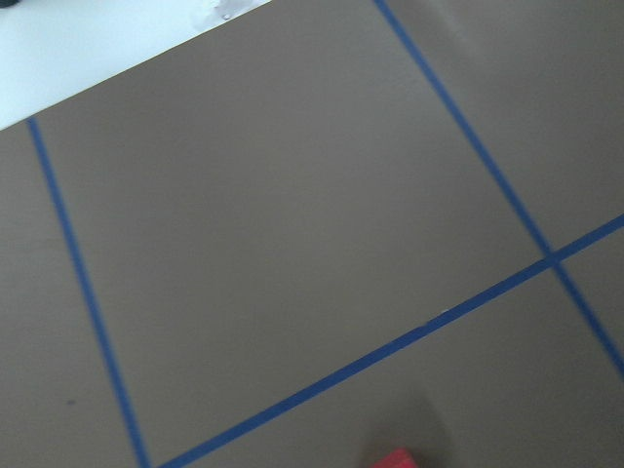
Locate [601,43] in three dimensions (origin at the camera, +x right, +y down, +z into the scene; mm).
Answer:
(307, -205, 477)

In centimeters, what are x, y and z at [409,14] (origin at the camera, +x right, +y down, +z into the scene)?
(10.7, -24.6, 50.2)

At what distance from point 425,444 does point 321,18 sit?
1.472 ft

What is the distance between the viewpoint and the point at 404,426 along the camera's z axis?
392mm

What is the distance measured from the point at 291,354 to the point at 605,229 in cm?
31.8

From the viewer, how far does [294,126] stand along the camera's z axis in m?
0.475

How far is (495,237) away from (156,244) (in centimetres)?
33.0

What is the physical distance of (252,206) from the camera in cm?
45.4

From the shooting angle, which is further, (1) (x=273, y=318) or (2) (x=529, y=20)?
(2) (x=529, y=20)

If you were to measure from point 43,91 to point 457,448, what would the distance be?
653 mm

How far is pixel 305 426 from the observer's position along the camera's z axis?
39.7cm

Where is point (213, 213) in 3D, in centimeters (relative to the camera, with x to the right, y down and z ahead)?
(-10.0, -2.3, 45.5)

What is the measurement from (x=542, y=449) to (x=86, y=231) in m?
0.468

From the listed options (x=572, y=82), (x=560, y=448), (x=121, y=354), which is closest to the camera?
(x=560, y=448)

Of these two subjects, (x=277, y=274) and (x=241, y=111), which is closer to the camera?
(x=277, y=274)

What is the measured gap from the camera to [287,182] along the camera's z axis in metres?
0.458

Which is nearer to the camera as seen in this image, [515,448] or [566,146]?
[515,448]

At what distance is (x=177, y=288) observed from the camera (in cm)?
43.7

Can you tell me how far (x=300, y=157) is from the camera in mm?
465

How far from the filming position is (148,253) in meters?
0.448

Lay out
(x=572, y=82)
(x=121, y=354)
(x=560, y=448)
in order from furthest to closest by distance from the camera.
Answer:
(x=572, y=82) → (x=121, y=354) → (x=560, y=448)

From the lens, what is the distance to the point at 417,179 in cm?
45.0

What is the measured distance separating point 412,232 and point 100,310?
0.310m
